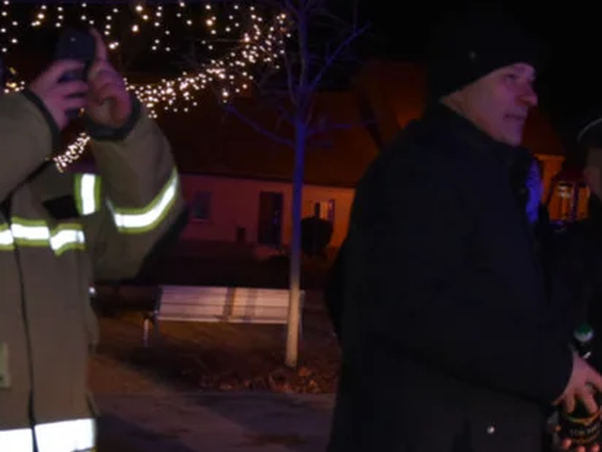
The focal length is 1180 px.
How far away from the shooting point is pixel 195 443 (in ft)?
30.5

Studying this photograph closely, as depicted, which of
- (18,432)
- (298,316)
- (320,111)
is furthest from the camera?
(320,111)

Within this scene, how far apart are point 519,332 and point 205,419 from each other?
318 inches

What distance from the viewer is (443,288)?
2.67 metres

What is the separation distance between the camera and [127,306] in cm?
2018

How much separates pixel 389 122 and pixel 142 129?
118 feet

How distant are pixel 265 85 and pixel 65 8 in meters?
6.33

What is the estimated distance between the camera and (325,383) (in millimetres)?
12840

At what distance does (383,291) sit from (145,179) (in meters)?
0.64

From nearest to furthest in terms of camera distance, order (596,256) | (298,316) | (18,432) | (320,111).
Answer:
(18,432) → (596,256) → (298,316) → (320,111)

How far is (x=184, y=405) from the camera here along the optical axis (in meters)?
11.1

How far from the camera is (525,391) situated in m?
2.65

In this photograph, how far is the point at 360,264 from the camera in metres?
2.84

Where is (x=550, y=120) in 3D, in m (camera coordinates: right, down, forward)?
(8.61, -3.61, 40.97)

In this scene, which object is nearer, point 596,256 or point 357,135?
point 596,256

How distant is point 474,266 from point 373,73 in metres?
36.9

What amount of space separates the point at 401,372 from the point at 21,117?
1027 millimetres

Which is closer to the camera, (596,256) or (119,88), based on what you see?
(119,88)

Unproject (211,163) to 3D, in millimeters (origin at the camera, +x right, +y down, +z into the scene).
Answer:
(-2886, -1999, 38073)

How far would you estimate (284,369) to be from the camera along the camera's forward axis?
13.2 metres

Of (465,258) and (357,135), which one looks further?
(357,135)

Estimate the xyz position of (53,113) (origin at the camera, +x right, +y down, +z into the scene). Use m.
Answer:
(-0.54, -0.24, 2.59)

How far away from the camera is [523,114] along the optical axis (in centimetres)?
292
